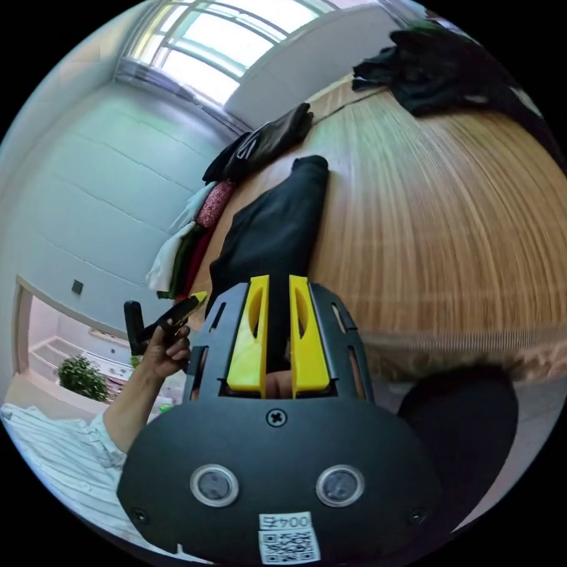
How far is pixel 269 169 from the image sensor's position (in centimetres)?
61.6

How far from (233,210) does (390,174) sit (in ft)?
2.193

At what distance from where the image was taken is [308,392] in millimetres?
60

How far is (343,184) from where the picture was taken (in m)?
0.274

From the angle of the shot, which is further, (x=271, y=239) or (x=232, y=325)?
(x=271, y=239)

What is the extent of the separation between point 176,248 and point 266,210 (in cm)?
57.7

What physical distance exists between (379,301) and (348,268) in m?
0.059

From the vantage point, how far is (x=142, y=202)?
49.10 inches

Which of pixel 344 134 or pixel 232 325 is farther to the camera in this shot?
pixel 344 134

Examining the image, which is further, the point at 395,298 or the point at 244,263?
the point at 244,263

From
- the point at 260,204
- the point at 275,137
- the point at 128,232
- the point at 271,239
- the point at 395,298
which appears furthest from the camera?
the point at 128,232

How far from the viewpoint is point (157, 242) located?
4.476ft

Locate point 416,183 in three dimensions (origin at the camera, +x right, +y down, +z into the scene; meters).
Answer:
(0.179, -0.134, 0.171)

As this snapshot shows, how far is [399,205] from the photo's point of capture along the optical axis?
182 mm

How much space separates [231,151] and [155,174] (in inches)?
47.85

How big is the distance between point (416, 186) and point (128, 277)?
183.2cm

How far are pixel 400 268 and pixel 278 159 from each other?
666mm

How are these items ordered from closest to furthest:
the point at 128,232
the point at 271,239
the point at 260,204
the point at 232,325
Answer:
the point at 232,325 < the point at 271,239 < the point at 260,204 < the point at 128,232

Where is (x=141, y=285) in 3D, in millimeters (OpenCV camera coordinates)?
(-1272, 14, 1243)

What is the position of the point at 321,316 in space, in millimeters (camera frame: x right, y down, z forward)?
(20, 17, 87)

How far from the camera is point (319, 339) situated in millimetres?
76

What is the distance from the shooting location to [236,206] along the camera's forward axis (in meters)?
0.716

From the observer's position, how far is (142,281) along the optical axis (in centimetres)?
125.6
